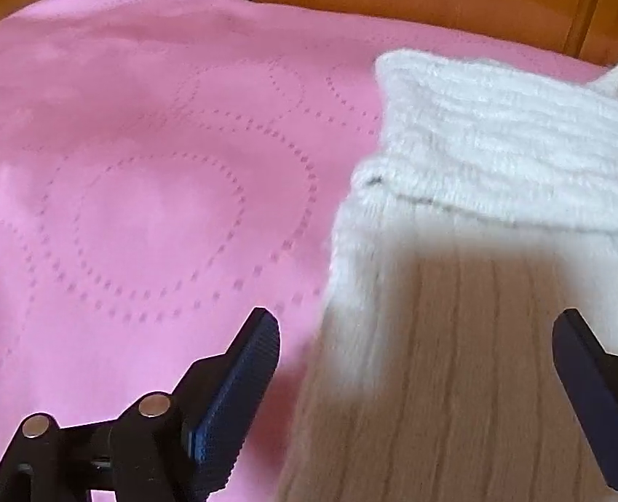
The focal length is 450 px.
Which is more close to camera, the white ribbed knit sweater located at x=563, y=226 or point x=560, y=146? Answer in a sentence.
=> The white ribbed knit sweater located at x=563, y=226 sits closer.
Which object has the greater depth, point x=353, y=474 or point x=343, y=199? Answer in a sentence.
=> The more distant is point x=343, y=199.
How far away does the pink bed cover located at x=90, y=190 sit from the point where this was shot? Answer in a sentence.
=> Its depth is about 22.2 cm.
